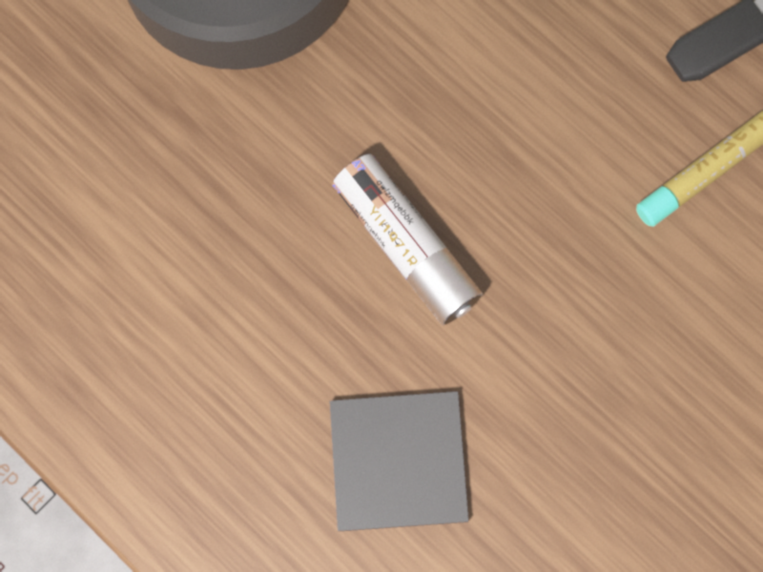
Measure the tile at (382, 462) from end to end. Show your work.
Physical span ≈ 4.5 cm
Opposite edges: (333, 466), (463, 456)
Apparent span = √((463 - 333)² + (466 - 456)²) = 130 px
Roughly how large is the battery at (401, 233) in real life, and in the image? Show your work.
Physical span ≈ 6.7 cm
Opposite edges: (348, 166), (465, 313)
Apparent span = √((465 - 348)² + (313 - 166)²) = 188 px
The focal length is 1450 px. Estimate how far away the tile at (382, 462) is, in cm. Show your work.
Distance from the camera = focal length · physical span / apparent span = 1450 · 4.5 / 130 = 50.2 cm
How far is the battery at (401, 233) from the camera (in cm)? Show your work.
Distance from the camera = focal length · physical span / apparent span = 1450 · 6.7 / 188 = 51.7 cm
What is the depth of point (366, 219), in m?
0.514
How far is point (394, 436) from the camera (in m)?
0.505
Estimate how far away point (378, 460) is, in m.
0.503
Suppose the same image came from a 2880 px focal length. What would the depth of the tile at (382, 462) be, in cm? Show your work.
Distance from the camera = focal length · physical span / apparent span = 2880 · 4.5 / 130 = 99.7 cm
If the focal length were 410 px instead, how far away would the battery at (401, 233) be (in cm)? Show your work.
Distance from the camera = focal length · physical span / apparent span = 410 · 6.7 / 188 = 14.6 cm
